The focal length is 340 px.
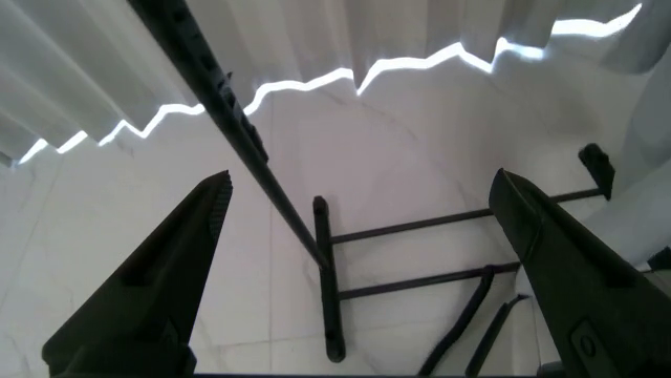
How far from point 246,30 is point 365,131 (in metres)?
0.470

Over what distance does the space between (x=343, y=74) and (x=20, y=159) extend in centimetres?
122.8

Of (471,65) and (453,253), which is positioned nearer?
(453,253)

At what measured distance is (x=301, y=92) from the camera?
3.855 feet

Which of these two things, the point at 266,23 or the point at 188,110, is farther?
the point at 188,110

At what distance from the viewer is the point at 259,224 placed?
3.126 feet

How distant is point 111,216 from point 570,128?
1.376 meters

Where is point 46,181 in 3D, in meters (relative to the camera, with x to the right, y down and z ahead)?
(-0.999, -0.031, 1.182)

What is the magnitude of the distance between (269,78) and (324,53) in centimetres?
21.0

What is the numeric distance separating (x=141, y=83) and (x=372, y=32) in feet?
2.584

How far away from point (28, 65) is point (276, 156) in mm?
767

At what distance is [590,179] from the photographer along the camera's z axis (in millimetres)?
857

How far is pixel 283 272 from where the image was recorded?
0.871 metres

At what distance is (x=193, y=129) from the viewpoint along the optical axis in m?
1.179

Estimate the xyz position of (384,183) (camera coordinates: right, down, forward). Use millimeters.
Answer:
(145, -19, 950)

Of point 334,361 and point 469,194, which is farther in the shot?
point 469,194

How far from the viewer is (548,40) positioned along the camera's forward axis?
3.440ft

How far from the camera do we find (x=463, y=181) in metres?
0.910

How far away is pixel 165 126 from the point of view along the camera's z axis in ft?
3.980

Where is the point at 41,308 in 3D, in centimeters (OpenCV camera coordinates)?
(-80.4, 32.7, 93.4)

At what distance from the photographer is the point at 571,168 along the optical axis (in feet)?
2.874

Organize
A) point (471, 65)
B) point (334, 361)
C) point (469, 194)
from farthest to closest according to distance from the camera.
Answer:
point (471, 65), point (469, 194), point (334, 361)

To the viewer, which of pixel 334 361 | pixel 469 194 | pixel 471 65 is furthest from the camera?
pixel 471 65
